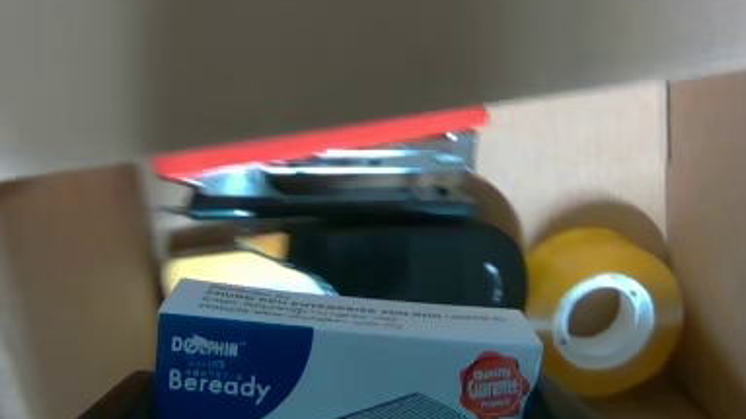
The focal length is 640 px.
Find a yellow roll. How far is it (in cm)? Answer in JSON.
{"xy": [585, 262], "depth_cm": 20.9}
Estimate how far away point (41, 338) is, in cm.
13.8
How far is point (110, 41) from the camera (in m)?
0.108
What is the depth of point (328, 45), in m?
0.109
